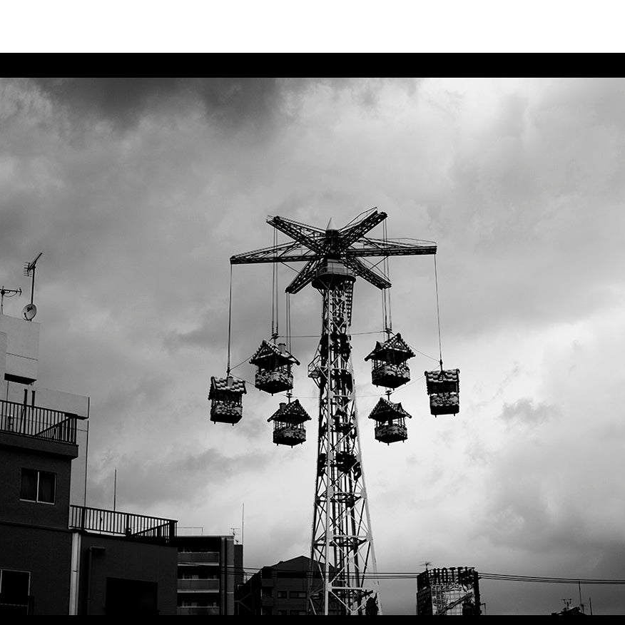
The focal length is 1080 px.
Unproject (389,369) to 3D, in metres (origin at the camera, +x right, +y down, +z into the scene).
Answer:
(2.21, 1.66, 30.98)

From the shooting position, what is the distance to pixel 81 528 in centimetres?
2491

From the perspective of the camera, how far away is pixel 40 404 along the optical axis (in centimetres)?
3116

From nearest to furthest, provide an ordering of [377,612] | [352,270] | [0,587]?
[0,587], [377,612], [352,270]

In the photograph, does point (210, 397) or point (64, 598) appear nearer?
point (64, 598)

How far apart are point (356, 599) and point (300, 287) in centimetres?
981

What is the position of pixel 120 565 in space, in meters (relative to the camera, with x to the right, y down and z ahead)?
(-4.58, 6.02, 25.38)

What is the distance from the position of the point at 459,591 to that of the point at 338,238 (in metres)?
18.5

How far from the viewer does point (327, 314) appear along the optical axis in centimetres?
3237

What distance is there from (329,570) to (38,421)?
899 centimetres

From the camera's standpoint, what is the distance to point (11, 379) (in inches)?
1211

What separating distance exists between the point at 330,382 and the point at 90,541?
9335mm

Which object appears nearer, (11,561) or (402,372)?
(11,561)

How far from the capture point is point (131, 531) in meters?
26.6

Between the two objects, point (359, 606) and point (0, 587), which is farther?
point (359, 606)

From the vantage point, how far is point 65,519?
24.1m

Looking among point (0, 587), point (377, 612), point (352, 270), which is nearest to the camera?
point (0, 587)

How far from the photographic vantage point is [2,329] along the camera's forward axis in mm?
30806

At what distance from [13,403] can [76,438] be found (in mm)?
3801

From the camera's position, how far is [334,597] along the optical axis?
2812 centimetres

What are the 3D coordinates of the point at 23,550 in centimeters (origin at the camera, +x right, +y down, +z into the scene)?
(-624, 513, 2297)

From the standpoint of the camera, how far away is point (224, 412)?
30438mm

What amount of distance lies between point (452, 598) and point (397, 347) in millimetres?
17007
